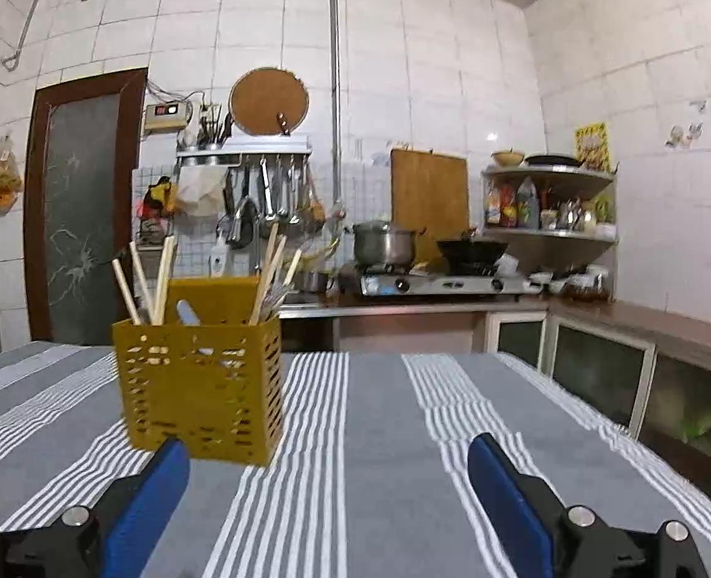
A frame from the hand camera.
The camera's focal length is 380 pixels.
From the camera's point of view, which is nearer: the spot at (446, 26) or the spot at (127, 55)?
The spot at (127, 55).
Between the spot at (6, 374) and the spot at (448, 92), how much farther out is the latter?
1.44 meters.
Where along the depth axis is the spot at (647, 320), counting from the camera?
1.12 meters.
